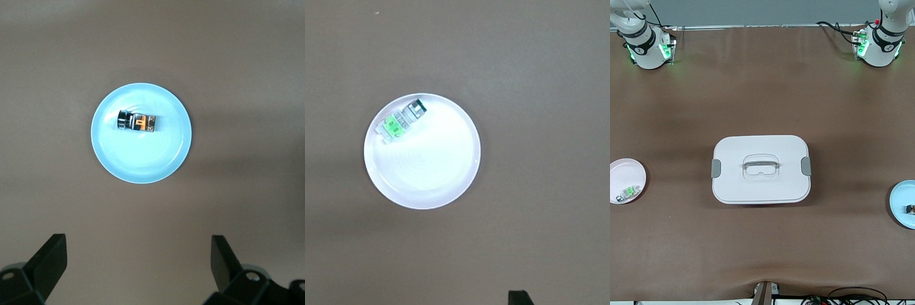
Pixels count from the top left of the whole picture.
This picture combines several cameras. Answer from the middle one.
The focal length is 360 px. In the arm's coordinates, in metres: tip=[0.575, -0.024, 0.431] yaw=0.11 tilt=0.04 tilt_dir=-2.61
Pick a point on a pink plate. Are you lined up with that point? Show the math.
Pink plate: at (432, 173)
Spot straight below the gripper: (426, 167)
Gap right in the picture ≈ 0.011 m
Gap up in the picture ≈ -0.010 m
Picture right, in the arm's axes = (cos(yaw), sin(yaw)) = (cos(0.11), sin(0.11)) = (0.994, 0.110)
Picture up, in the arm's axes = (-sin(yaw), cos(yaw)) = (-0.110, 0.994)
Move = gap right × picture right + gap up × picture up = 0.011 × (0.994, 0.110) + (-0.010) × (-0.110, 0.994) = (0.012, -0.009) m
Target = tip + move = (0.575, -0.024) + (0.012, -0.009) = (0.587, -0.033) m
Distance to move = √(0.012² + (-0.009)²) = 0.015 m
Lined up (within 0.02 m)? 0.015 < 0.02, so yes
